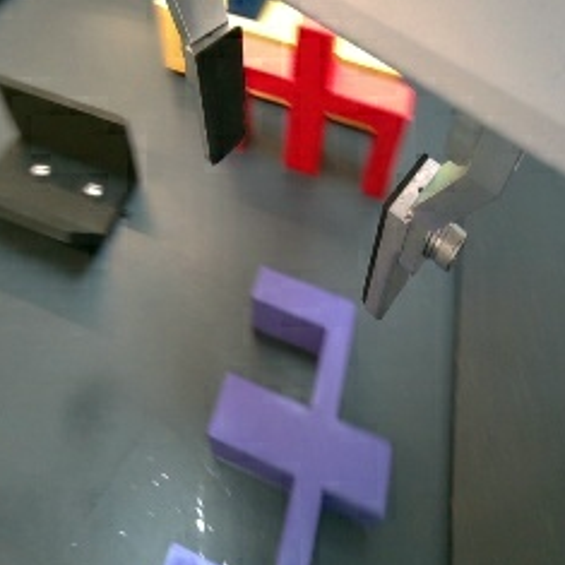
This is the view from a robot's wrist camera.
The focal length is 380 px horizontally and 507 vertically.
### Which sits closer to the camera, the spot at pixel (284, 70) or the spot at pixel (215, 51), in this frame?
Pretty sure it's the spot at pixel (215, 51).

### How far away from the viewer does the spot at pixel (131, 554) sit?
Depth: 0.205 m.

### Estimate, in the real 3D scene, the distance from the spot at pixel (390, 241) to the spot at pixel (215, 51).
Straight line: 0.087 m.

### What is the depth value of the spot at pixel (390, 241)?
Somewhere near 0.118 m.

### Am I right that the spot at pixel (15, 424) is closer to the camera than the spot at pixel (234, 54), or not? Reply YES or NO.
NO

### Tell me how far it is between the spot at pixel (15, 424) and the spot at pixel (234, 54).
About 0.217 m.

### How far does the camera sit from the spot at pixel (357, 292)?
Somewhere near 0.293 m.

